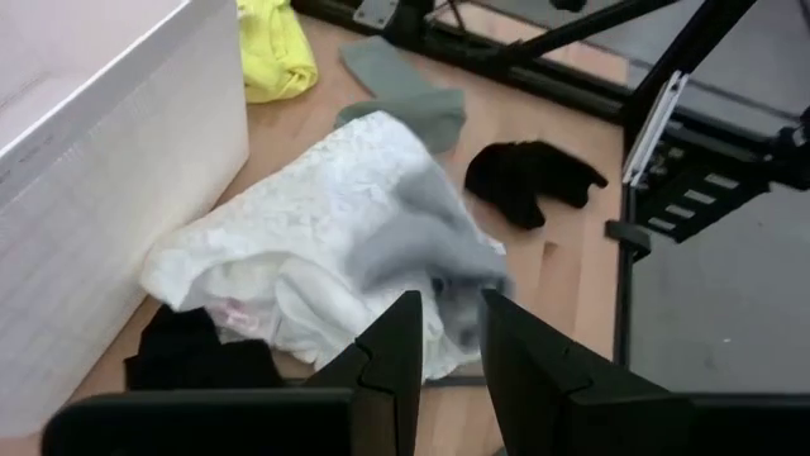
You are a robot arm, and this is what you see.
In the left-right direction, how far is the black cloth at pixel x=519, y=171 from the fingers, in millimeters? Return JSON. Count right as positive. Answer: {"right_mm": 122}
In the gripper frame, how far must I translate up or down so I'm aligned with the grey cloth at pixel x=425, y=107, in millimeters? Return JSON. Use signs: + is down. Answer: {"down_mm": -28}
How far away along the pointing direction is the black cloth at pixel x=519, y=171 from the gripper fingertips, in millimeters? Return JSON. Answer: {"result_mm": 391}
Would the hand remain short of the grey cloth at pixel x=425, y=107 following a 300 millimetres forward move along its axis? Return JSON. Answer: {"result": true}
